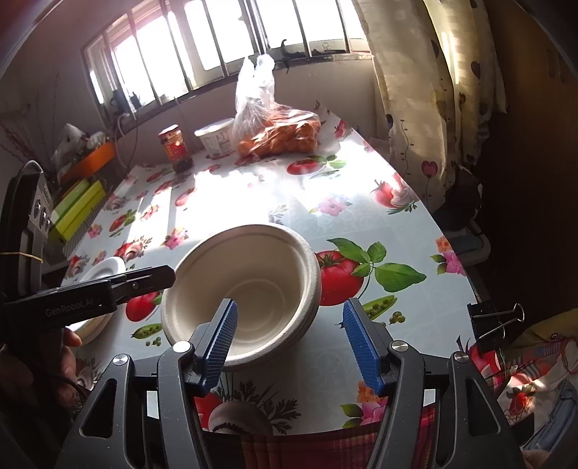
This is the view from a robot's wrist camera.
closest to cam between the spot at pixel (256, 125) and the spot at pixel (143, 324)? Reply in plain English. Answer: That would be the spot at pixel (143, 324).
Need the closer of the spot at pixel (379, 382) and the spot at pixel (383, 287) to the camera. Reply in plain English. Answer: Closer: the spot at pixel (379, 382)
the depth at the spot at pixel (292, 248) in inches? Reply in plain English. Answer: 7.0 inches or so.
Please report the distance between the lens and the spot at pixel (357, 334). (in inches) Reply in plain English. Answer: Roughly 3.6 inches.
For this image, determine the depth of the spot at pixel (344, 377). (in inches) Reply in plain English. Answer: 5.8 inches or so.
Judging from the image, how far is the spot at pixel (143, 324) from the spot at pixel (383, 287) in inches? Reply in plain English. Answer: About 11.0 inches.
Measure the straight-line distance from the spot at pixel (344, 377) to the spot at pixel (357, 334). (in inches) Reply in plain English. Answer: Roughly 3.3 inches in a straight line.
